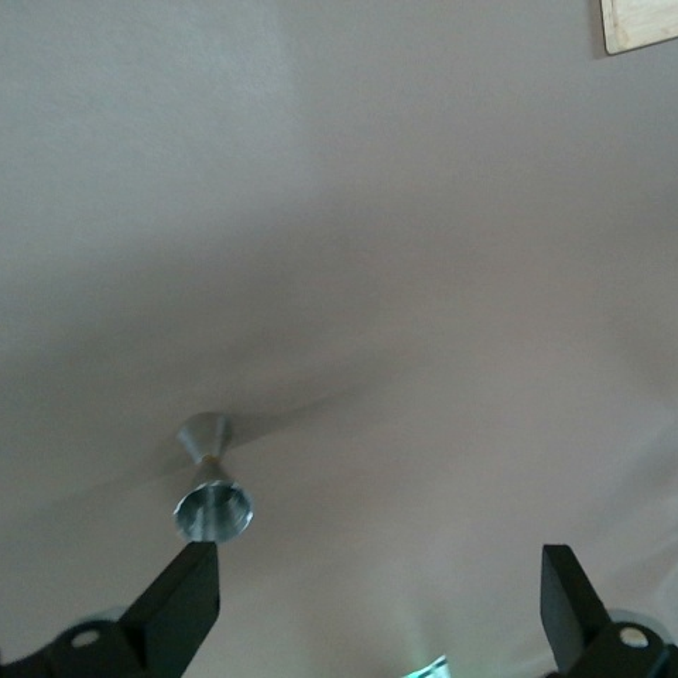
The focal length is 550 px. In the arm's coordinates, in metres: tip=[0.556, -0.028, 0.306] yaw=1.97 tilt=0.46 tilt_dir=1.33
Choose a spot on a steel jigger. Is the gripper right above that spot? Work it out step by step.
Steel jigger: pixel (212, 488)
Where the gripper would land: (256, 297)
Gap right in the image ≈ -0.053 m
Gap up in the image ≈ -0.096 m
Image right, in the arm's axes = (cos(yaw), sin(yaw)) = (cos(1.97), sin(1.97)) = (-0.389, 0.921)
Image up, in the arm's axes = (-sin(yaw), cos(yaw)) = (-0.921, -0.389)
Move = gap right × image right + gap up × image up = -0.053 × (-0.389, 0.921) + (-0.096) × (-0.921, -0.389) = (0.109, -0.011) m
Goal = tip + move = (0.556, -0.028) + (0.109, -0.011) = (0.665, -0.039) m
Length of the move = √(0.109² + (-0.011)²) = 0.110 m
Lined up (within 0.02 m)? 0.110 ≥ 0.02, so no
